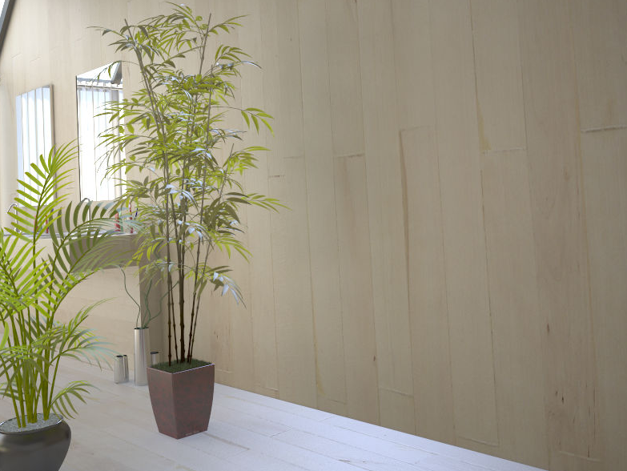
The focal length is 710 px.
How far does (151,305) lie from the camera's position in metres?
4.07

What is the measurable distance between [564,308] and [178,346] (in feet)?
7.66

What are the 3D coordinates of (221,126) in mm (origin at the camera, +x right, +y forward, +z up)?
(-470, 3583, 557)

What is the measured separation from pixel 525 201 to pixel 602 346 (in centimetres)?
51

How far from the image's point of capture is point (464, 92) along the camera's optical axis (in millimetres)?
2492

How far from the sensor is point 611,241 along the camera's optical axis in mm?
2154

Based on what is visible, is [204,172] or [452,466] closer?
[452,466]

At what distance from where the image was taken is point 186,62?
3785 mm

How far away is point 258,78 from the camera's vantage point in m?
3.34

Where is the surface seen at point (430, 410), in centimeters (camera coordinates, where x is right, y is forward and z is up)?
(44, 273, -65)

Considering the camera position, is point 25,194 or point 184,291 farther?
point 184,291

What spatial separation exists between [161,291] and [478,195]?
222 cm

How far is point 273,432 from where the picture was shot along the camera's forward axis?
2.92 m

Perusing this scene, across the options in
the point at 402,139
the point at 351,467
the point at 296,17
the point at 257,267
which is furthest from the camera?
the point at 257,267

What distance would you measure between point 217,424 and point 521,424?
1.27 meters

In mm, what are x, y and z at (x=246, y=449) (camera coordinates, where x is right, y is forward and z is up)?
(-250, 2732, -792)

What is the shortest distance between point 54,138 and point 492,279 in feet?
12.2

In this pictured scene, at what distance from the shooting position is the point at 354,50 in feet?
9.41

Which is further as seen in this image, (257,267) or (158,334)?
(158,334)

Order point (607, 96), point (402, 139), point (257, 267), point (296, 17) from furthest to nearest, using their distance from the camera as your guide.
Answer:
point (257, 267)
point (296, 17)
point (402, 139)
point (607, 96)

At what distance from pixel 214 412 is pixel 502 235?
155 cm

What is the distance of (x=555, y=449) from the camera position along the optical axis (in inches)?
92.9

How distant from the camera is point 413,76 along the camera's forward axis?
2655 millimetres
